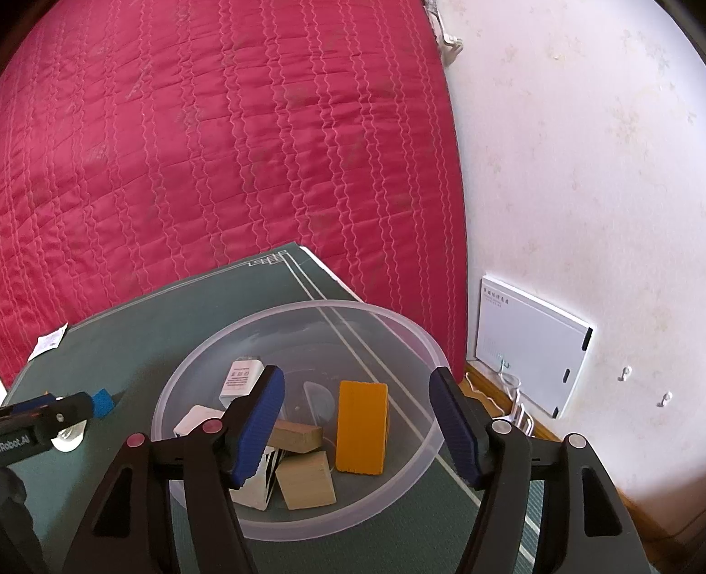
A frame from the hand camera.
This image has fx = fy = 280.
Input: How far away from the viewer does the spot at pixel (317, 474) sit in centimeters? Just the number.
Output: 13.3
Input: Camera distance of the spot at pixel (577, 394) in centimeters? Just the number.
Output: 53.4
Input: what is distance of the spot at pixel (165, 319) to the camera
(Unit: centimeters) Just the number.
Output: 38.0
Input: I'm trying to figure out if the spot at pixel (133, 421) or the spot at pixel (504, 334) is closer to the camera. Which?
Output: spot at pixel (133, 421)
